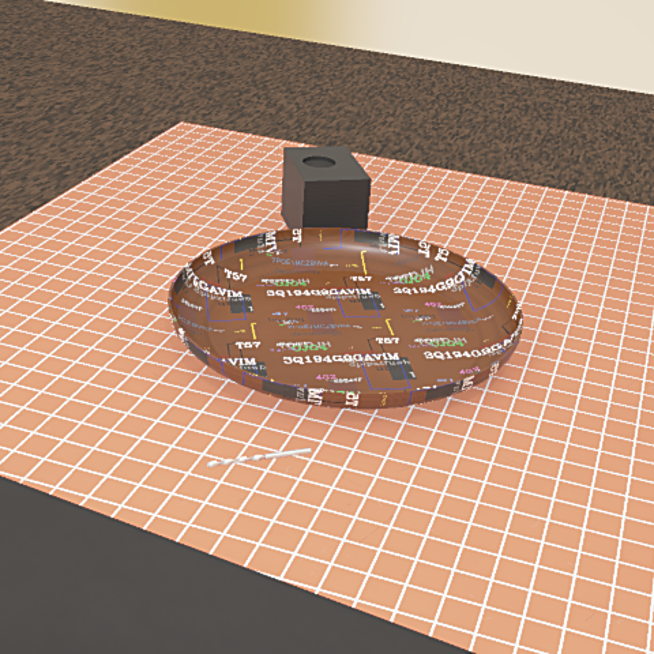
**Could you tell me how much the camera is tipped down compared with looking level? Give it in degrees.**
29

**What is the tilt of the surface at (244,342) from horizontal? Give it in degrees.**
0

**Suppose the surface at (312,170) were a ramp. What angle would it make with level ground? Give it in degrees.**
5

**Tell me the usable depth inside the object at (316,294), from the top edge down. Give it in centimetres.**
2

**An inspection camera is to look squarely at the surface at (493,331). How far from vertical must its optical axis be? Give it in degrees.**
26

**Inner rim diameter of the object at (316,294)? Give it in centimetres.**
21

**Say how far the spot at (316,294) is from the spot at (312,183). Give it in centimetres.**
9

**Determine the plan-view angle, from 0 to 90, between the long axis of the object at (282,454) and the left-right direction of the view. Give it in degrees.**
18

